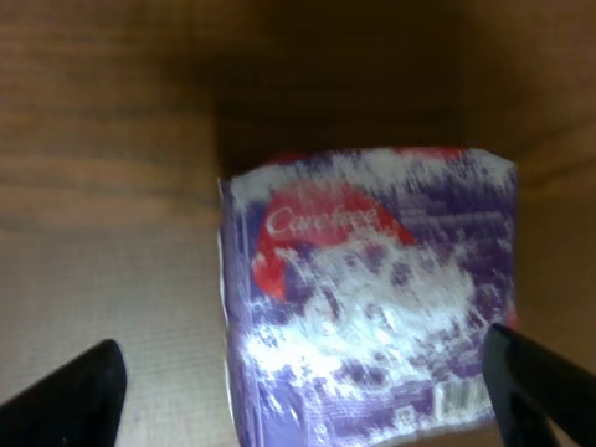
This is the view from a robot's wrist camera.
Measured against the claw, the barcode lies right.
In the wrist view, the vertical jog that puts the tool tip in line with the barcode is 2.4 inches down.
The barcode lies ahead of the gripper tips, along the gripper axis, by 1.9 inches.
